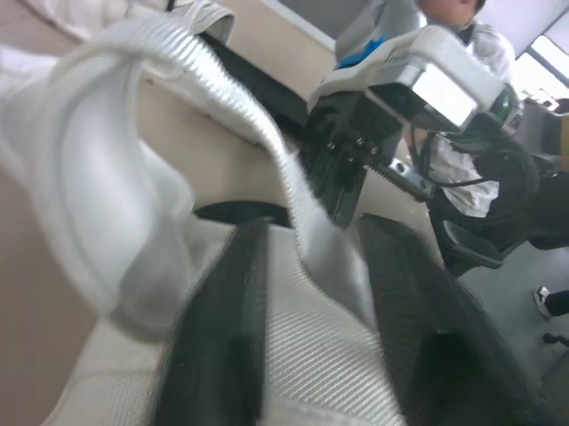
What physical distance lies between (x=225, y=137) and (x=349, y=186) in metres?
0.126

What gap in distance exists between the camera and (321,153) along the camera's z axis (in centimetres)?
20.7

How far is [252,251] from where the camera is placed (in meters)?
0.074

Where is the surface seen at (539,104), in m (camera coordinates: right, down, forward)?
(0.216, -0.092, 0.299)

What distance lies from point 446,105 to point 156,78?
8.55 inches

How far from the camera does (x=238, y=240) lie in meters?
0.077

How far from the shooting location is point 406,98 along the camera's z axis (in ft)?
0.566

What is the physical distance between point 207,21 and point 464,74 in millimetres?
214

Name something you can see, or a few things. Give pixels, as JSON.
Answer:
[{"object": "strap", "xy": [306, 351]}]

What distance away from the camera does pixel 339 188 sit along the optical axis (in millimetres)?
201

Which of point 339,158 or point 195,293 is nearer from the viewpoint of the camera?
point 195,293

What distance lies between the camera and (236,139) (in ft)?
0.947

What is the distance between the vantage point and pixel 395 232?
0.082 meters

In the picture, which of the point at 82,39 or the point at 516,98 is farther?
the point at 82,39

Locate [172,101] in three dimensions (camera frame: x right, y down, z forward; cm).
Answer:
(-9.2, -8.8, 27.7)

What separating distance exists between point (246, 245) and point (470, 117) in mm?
136

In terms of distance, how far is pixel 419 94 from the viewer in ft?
0.509
